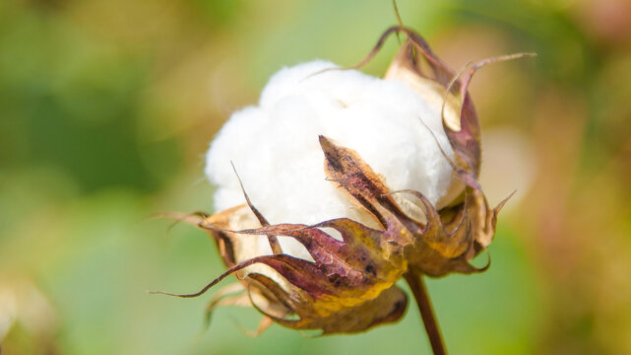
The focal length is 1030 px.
> Estimate the camera's range to the cotton fluff tuft.
23.5 centimeters
> The dried boll husk or the cotton fluff tuft: which one's larger?
the dried boll husk
> Could you estimate how far the dried boll husk is from the camera?
22.9 centimeters
